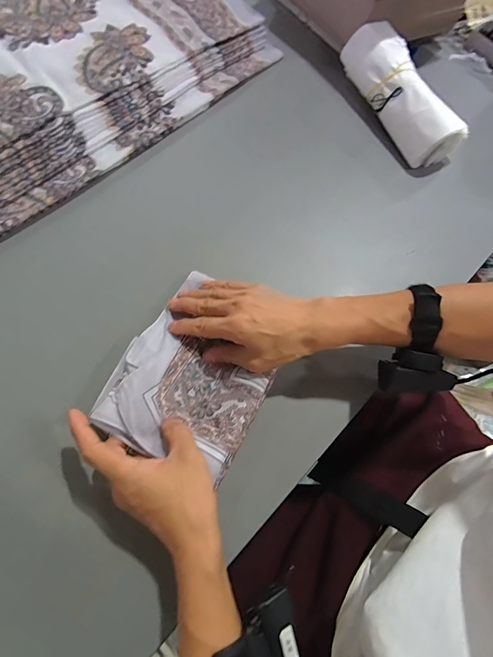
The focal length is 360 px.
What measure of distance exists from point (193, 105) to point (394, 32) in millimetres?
321

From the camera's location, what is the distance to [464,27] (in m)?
0.637

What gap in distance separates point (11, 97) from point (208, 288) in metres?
0.418

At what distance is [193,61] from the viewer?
22.67 inches

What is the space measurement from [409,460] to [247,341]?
259 millimetres

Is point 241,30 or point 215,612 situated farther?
point 241,30

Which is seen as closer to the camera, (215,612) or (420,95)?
(215,612)

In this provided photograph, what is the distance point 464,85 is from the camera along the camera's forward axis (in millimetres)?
611

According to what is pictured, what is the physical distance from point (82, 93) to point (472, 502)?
726 millimetres

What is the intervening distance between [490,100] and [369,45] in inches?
9.09

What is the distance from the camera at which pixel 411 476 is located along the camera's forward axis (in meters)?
0.428

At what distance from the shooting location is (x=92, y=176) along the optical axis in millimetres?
498

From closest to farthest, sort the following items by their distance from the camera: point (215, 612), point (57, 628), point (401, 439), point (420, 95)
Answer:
point (215, 612) → point (57, 628) → point (401, 439) → point (420, 95)

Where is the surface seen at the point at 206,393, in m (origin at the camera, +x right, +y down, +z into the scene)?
(-0.044, 0.071, 0.391)

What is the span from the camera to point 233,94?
22.81 inches

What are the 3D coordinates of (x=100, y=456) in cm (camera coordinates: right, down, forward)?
(-12.5, 11.0, 31.0)

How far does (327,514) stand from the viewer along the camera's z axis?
0.455m

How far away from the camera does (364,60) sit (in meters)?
0.549

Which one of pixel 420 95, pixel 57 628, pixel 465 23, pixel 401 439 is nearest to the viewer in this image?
pixel 57 628

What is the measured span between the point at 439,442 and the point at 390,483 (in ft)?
0.293

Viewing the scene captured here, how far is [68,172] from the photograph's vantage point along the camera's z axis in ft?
1.672

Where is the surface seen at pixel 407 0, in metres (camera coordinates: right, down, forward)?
(0.245, -0.498, 0.548)

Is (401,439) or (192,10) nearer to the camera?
(401,439)
